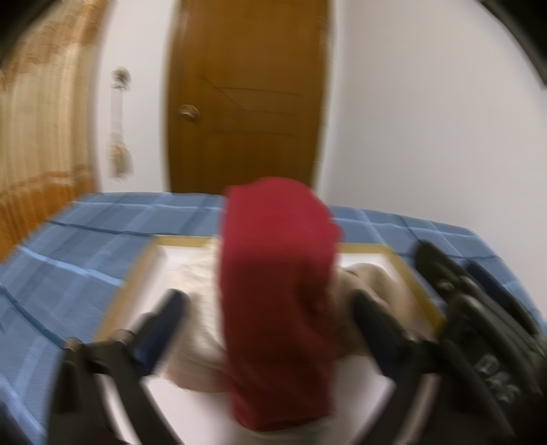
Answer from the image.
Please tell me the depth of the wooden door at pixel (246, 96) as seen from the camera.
Depth: 92.8 cm.
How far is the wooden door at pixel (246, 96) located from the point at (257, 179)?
They're about 48.7 cm apart.
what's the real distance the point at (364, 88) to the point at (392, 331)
~116.3 cm
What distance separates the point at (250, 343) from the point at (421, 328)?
Looks like 19.7 cm.
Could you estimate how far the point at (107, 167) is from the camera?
Estimated at 86.0 cm.
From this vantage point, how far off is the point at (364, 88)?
Approximately 80.0 cm.
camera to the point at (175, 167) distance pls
It's roughly 101.3 cm from the lens.
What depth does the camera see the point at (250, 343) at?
The point at (250, 343) sits about 8.9 cm away.
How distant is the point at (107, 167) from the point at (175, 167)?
Close to 41.8 cm.
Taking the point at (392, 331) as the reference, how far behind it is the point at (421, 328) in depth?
9.7 cm, approximately.
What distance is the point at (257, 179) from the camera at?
About 119.4 cm from the camera.
